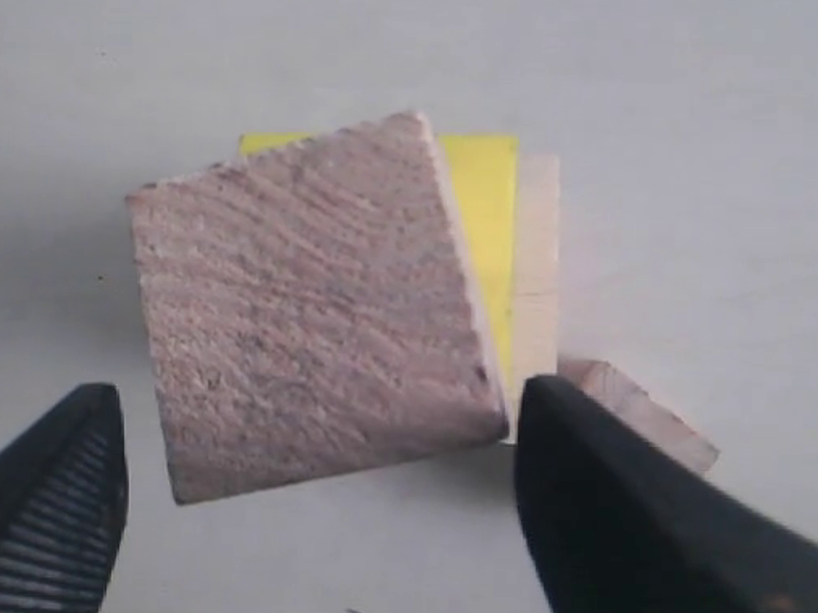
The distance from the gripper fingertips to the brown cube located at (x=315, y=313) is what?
1.9 centimeters
